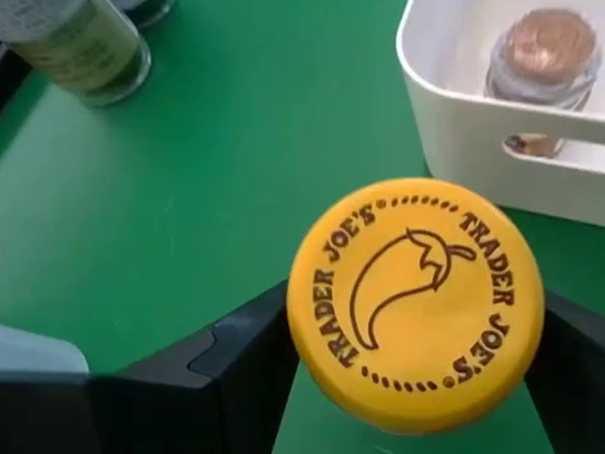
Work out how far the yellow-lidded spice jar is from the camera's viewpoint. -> 74 millimeters.
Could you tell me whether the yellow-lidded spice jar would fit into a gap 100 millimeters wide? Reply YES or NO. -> YES.
